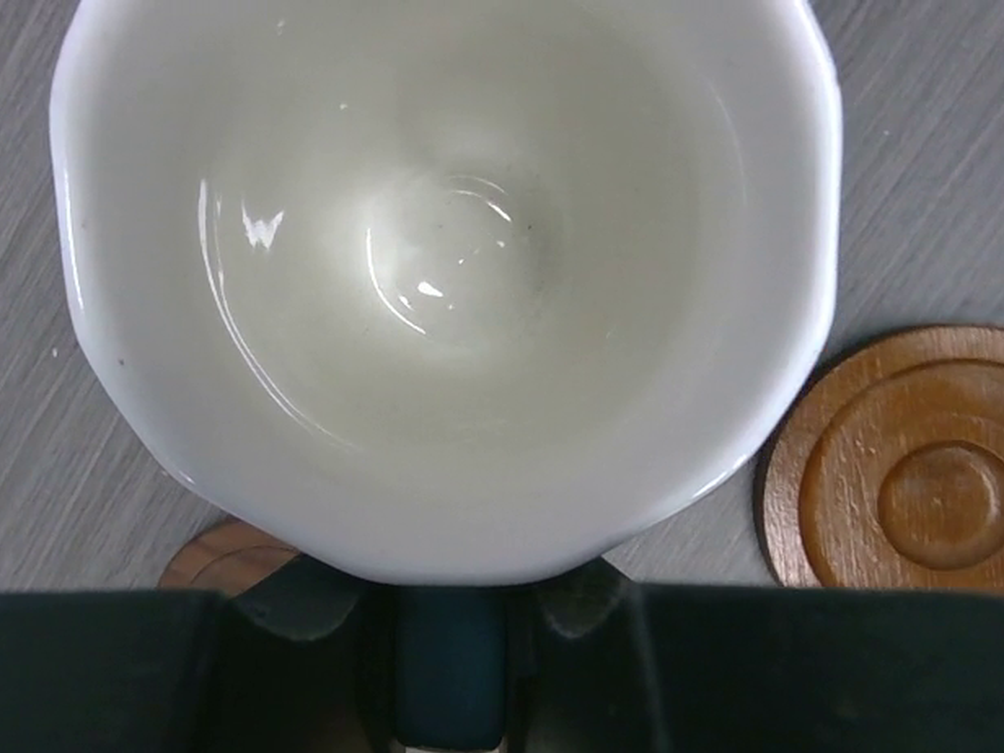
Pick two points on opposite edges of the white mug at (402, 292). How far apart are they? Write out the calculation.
Physical size ≈ 8.5 cm
Opposite edges: (69, 292), (833, 292)
Size in the image = 833 − 69 = 764 px
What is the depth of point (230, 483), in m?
0.08
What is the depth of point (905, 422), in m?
0.21
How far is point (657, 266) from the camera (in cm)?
8.8
